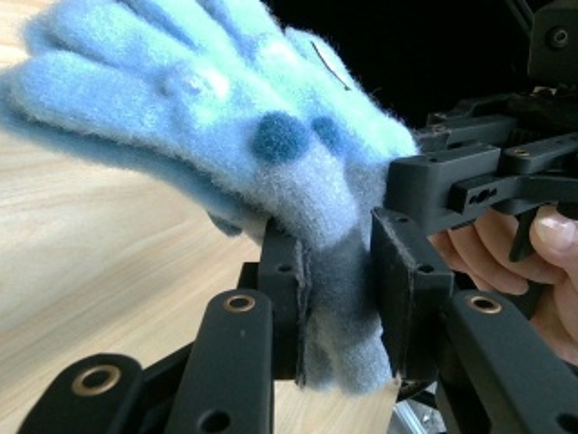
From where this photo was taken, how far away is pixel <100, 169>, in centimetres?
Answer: 23.9 centimeters
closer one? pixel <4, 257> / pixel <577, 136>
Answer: Pixel <577, 136>
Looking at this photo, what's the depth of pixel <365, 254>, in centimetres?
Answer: 9.0 centimeters
